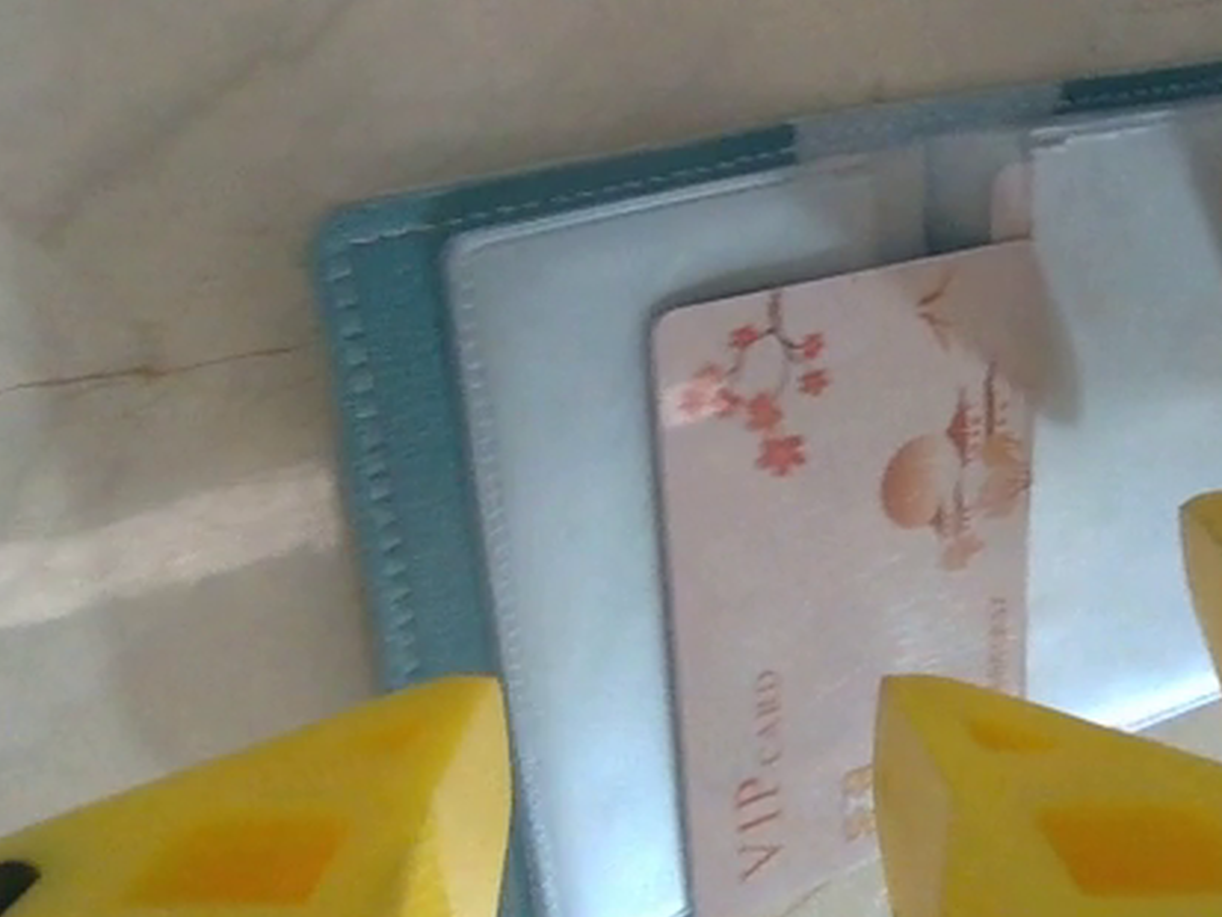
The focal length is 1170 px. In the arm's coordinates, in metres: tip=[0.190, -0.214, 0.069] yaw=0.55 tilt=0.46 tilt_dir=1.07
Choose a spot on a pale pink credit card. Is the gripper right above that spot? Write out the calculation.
Pale pink credit card: pixel (847, 560)
Spot straight below the gripper: (551, 549)
Offset right in the picture ~ 0.040 m
Offset up in the picture ~ -0.010 m
Picture right, in the arm's axes = (cos(yaw), sin(yaw)) = (cos(0.55), sin(0.55)) = (0.853, 0.523)
Picture up, in the arm's axes = (-sin(yaw), cos(yaw)) = (-0.523, 0.853)
Move = offset right * picture right + offset up * picture up = 0.040 * (0.853, 0.523) + (-0.010) * (-0.523, 0.853) = (0.039, 0.012) m
Target = tip + move = (0.190, -0.214) + (0.039, 0.012) = (0.229, -0.202) m
Length of the move = sqrt(0.039**2 + 0.012**2) = 0.041 m
Lined up (within 0.02 m)? 0.041 >= 0.02, so no
